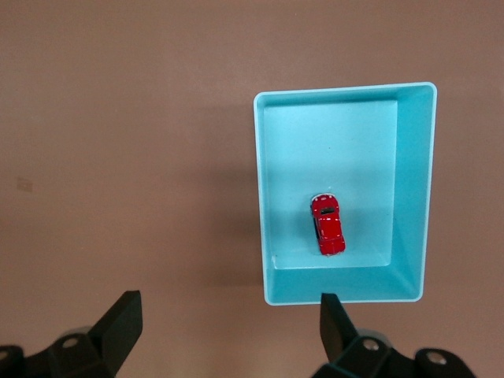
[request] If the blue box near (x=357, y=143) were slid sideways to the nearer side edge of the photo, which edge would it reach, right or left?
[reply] right
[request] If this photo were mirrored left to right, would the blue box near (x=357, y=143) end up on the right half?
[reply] no
